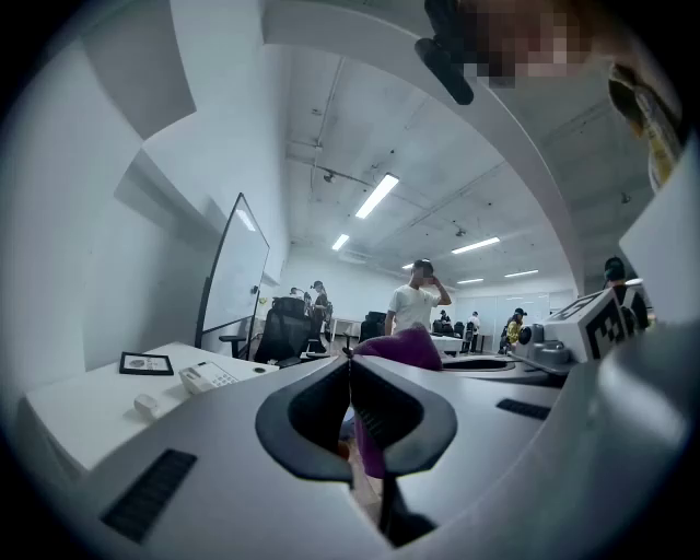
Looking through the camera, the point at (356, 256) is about 5538 mm away.
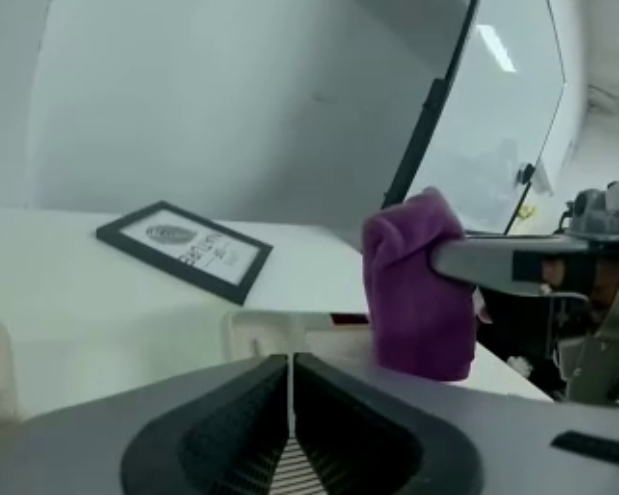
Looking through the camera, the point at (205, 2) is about 420 mm away.
